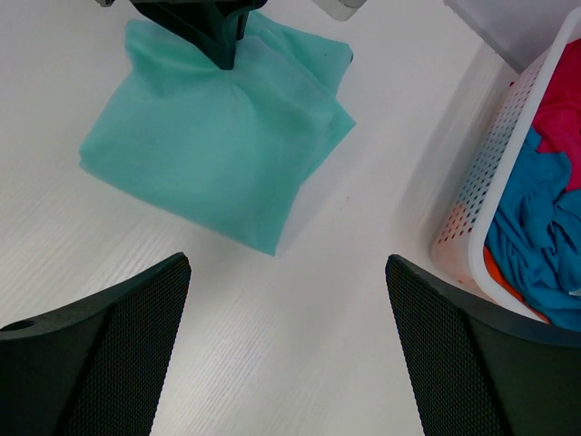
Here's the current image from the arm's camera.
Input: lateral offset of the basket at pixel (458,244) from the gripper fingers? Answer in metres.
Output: 0.158 m right
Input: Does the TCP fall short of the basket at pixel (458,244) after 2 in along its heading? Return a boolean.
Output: true
